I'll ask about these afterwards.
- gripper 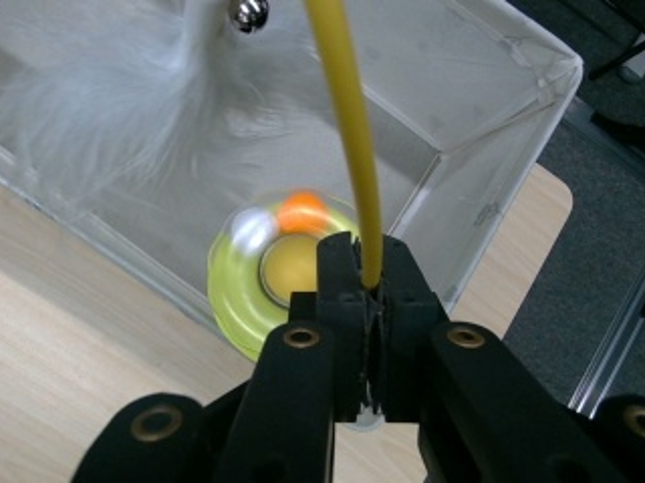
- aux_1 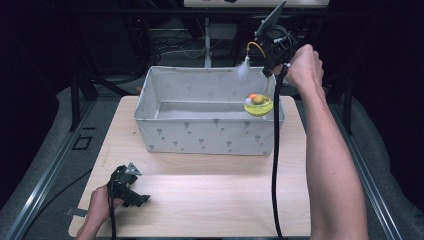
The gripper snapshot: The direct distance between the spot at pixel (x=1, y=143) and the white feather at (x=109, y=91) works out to 11.0 centimeters.
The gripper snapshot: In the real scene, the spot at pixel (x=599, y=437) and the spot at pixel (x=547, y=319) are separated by 124.9 centimeters, point to point.
